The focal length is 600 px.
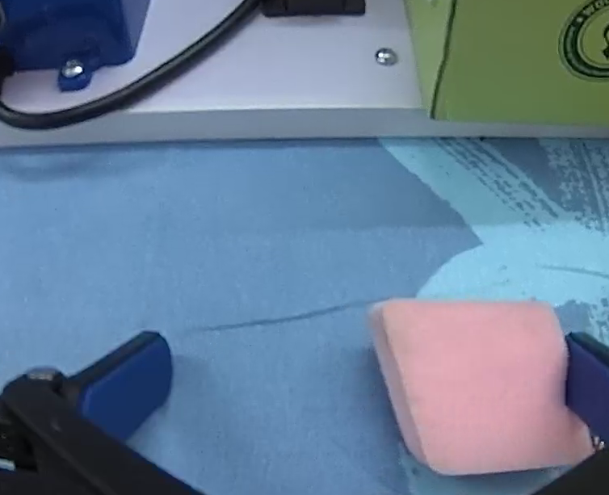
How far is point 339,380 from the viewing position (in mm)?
158

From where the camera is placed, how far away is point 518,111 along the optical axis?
0.591 feet

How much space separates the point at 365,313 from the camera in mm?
168

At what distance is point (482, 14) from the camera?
14.9 cm

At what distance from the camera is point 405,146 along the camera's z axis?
19.9 cm

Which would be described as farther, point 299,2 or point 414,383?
point 299,2

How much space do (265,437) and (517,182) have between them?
11.6 cm

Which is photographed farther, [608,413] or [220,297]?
[220,297]

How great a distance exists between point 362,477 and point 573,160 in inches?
5.19

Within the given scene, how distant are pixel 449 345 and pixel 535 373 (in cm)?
2.3

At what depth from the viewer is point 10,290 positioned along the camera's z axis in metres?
0.168

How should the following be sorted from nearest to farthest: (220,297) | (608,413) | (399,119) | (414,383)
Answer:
(608,413) < (414,383) < (220,297) < (399,119)

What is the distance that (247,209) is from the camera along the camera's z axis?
18.5 centimetres

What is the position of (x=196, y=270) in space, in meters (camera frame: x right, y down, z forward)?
(-0.031, 0.007, 0.174)

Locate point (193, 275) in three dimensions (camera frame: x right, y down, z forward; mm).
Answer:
(-32, 8, 173)

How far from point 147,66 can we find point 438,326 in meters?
0.131

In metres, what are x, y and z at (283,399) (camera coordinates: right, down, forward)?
(-0.006, 0.040, 0.155)

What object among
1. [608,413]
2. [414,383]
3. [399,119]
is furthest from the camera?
[399,119]

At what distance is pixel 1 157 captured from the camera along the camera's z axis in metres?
0.194

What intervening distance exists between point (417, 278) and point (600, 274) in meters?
0.060

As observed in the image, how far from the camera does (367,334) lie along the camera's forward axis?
6.51 inches

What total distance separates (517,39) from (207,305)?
116 mm

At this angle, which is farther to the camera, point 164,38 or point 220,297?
point 164,38
